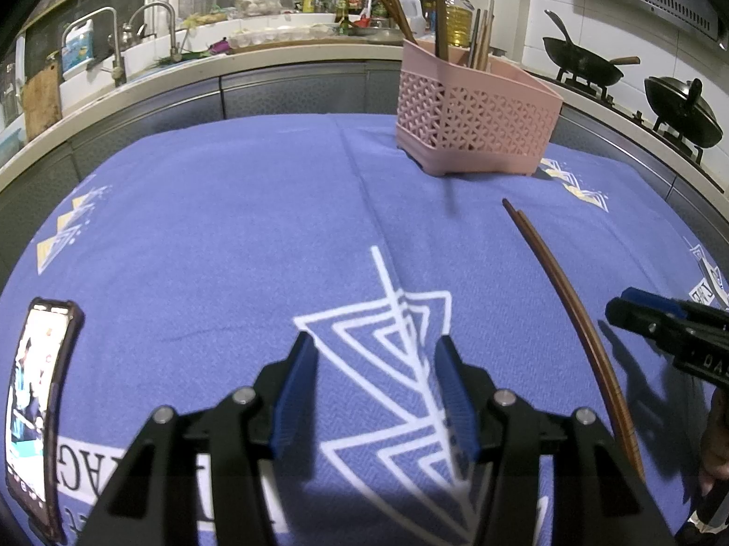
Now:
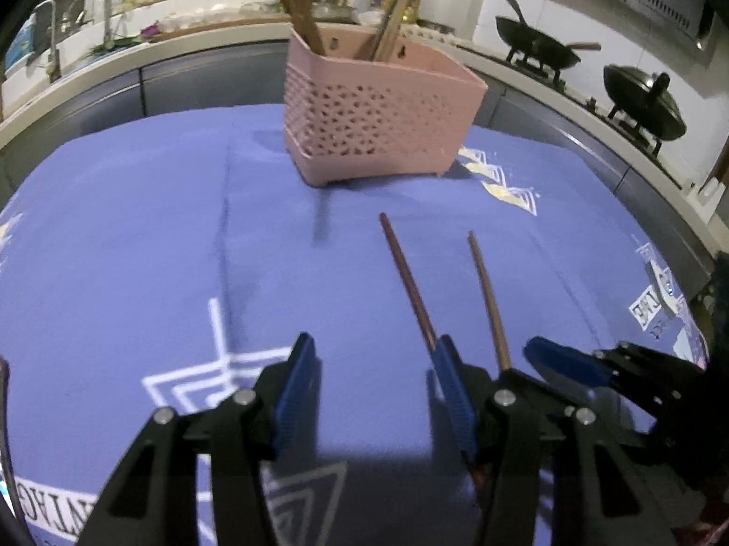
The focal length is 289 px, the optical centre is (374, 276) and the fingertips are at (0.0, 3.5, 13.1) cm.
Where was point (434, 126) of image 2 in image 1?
[526, 130]
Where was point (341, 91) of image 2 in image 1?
[463, 93]
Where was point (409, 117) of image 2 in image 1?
[509, 121]
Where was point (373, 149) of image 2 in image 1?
[482, 146]
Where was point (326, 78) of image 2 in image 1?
[452, 81]
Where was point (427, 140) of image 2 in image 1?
[521, 142]
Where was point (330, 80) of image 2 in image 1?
[455, 83]
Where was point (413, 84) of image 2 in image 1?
[512, 92]
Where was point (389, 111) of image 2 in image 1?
[496, 114]
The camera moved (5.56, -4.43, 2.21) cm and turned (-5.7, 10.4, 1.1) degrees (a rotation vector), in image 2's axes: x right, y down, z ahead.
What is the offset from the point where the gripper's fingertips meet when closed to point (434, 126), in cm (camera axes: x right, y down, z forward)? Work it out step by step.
Same point in image 1: (526, 130)
Lens distortion: too large to triangulate
Depth ≈ 21.9 cm
Right of the camera ≈ 5.1 cm
Down from the camera ≈ -12.8 cm
From the fingertips = (right, down, depth) - fingertips = (5.1, -12.8, 21.9) - (0.0, 3.5, 13.1) = (5.1, -16.3, 8.8) cm
If I closed now, would that point be between the fingertips? no
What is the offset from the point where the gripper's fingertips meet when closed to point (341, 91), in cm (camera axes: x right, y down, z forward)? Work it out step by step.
Same point in image 1: (463, 93)
Lens distortion: too large to triangulate
Depth ≈ 16.1 cm
Right of the camera ≈ -2.2 cm
Down from the camera ≈ -12.1 cm
From the fingertips = (right, down, depth) - fingertips = (-2.2, -12.1, 16.1) - (0.0, 3.5, 13.1) = (-2.2, -15.6, 3.0) cm
If I closed now, would that point be between the fingertips? no
